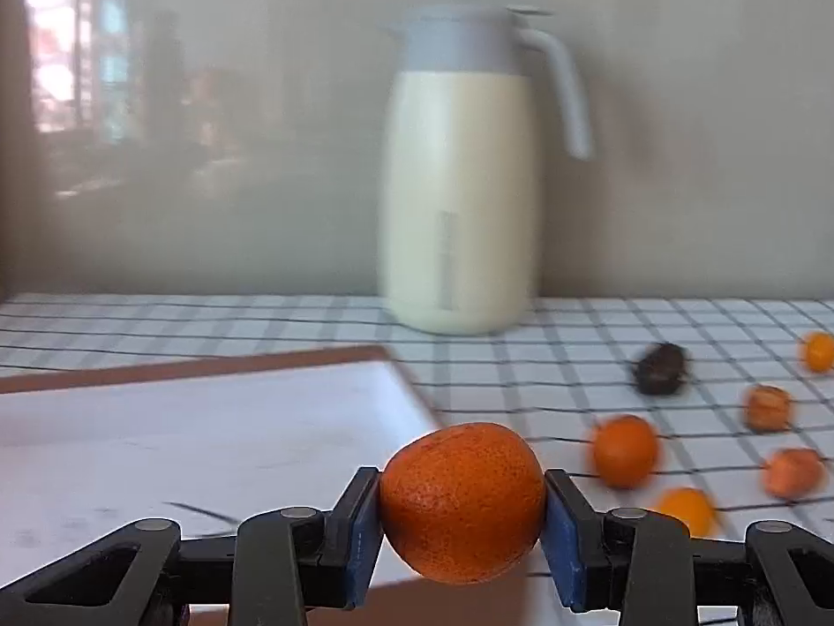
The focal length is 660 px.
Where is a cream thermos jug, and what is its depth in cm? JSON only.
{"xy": [461, 187], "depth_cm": 50.8}
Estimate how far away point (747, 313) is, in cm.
62.2
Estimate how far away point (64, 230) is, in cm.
64.1
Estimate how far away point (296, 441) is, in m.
0.37
